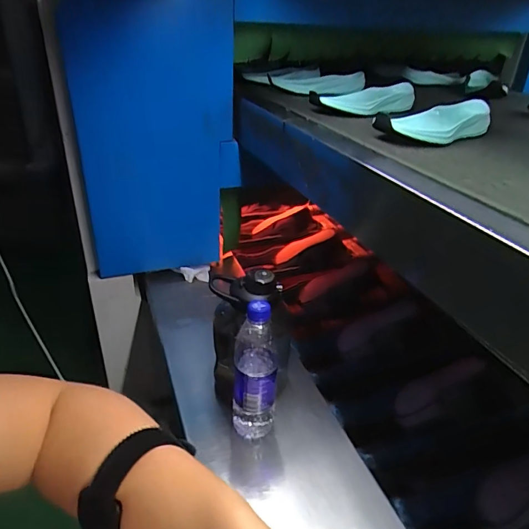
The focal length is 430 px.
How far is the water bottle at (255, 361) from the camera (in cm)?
62.2
